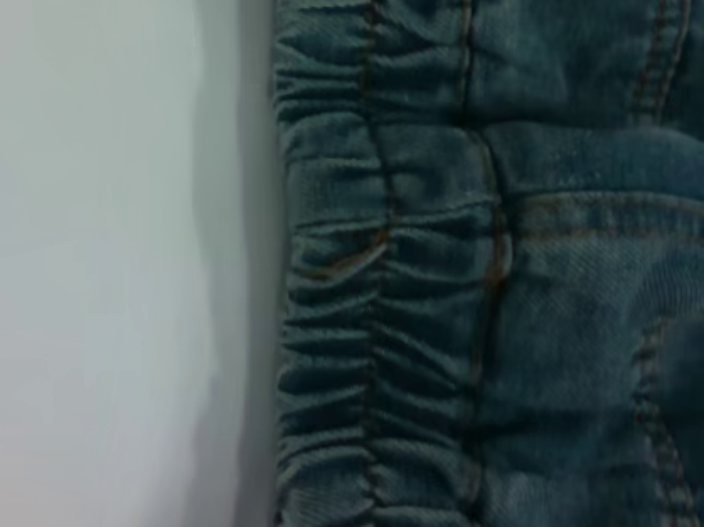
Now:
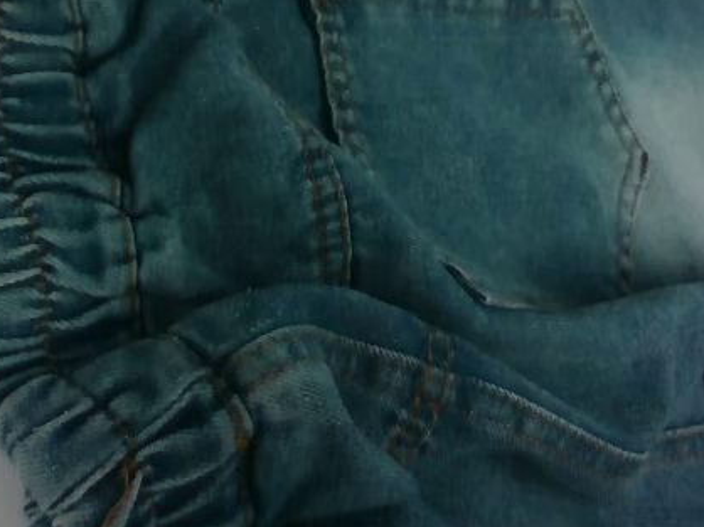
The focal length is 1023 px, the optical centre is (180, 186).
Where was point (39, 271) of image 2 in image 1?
[369, 1]
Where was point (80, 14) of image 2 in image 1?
out of view
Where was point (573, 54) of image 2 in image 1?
out of view
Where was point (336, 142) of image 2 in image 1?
out of view
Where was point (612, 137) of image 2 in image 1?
out of view
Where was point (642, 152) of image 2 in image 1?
out of view
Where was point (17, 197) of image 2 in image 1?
out of view
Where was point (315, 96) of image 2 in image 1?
out of view
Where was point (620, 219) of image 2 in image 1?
out of view
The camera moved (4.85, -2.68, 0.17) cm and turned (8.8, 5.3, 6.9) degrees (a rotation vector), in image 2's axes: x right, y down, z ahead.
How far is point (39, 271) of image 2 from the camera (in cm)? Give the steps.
Same point in image 1: (369, 1)
Lens distortion: small
Corrected for the turn = (369, 1) rotated by (-8.8, -5.3, -6.9) degrees = (257, 146)
Disparity in x = 257 - 39 = 218 px
Pixels from centre = 257 - 180 = 77 px
Depth = (focal length × move right - pixels from centre × move ahead) / disparity = (1023 × 4.85 - 77 × 0.17) / 218 = (4961.55 - 13.09) / 218 = 4948.46 / 218 = 22.7 cm
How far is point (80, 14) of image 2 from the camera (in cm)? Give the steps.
Same point in image 1: out of view, so can't triangulate
Depth by eye ≈ 23.4 cm
